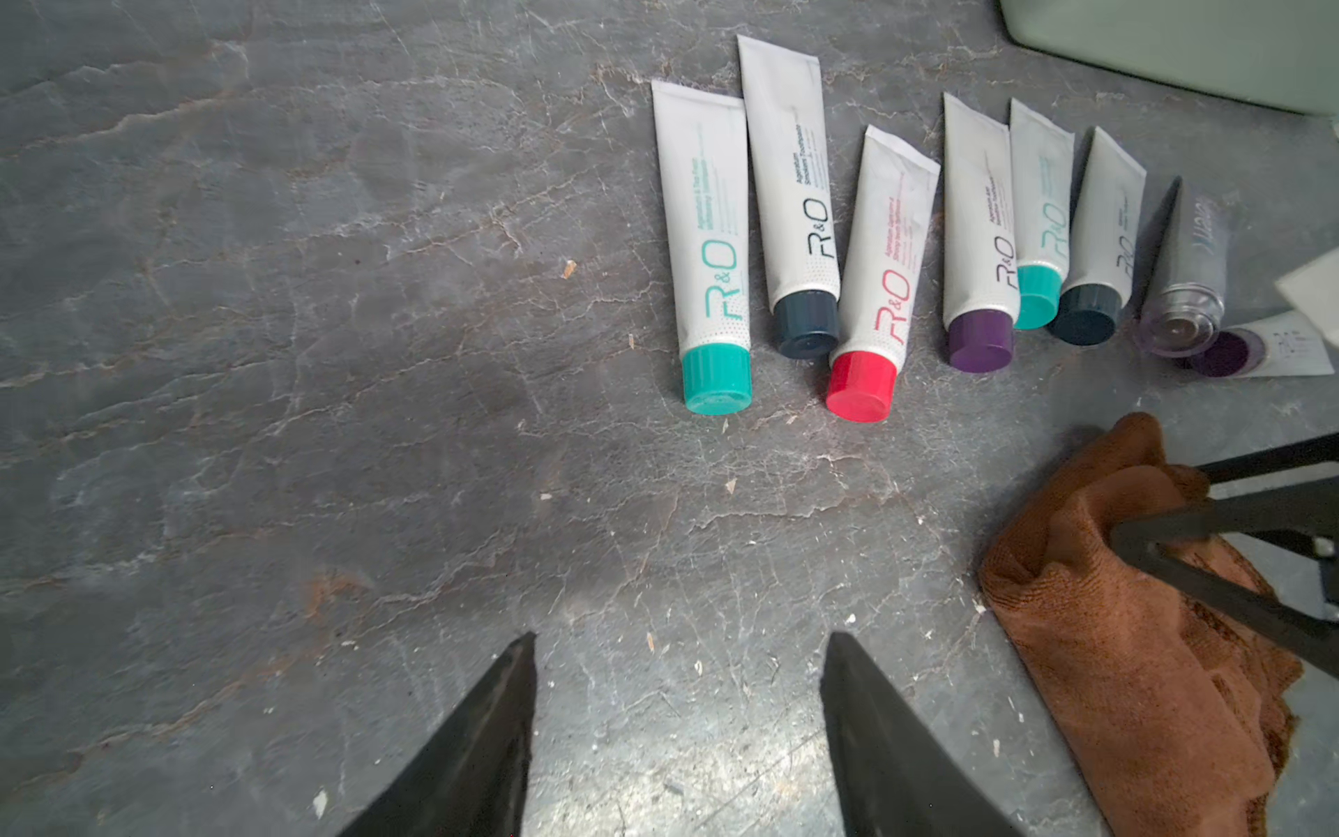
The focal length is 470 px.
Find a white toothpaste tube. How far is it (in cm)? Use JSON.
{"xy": [783, 82], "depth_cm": 24.4}
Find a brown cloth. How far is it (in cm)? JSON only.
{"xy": [1160, 684], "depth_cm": 21.0}
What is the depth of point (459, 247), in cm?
19.1
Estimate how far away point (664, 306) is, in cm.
21.0
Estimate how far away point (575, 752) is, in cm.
16.6
